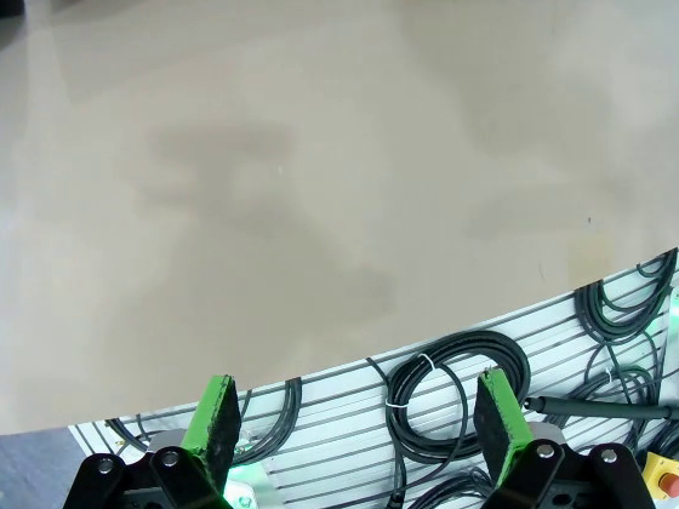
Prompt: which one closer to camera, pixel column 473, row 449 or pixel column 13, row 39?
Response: pixel column 13, row 39

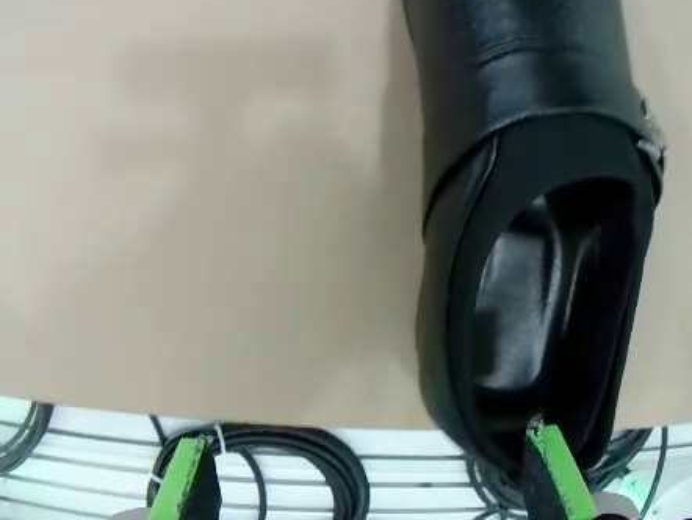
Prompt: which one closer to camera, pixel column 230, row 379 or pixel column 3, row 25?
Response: pixel column 3, row 25

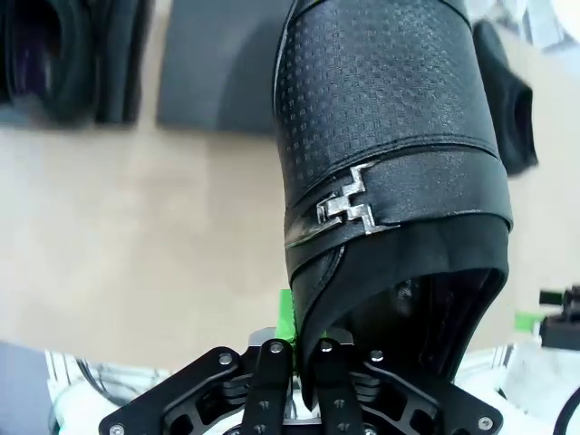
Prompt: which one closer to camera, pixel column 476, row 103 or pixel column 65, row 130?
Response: pixel column 476, row 103

